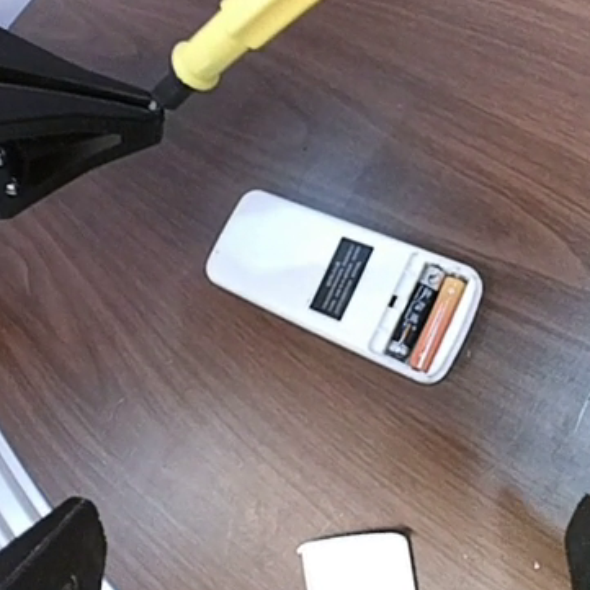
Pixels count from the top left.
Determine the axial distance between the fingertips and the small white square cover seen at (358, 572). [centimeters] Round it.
7 cm
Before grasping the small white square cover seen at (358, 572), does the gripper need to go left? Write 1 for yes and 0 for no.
0
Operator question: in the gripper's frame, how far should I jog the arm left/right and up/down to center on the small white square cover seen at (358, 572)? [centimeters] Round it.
1 cm right, 13 cm down
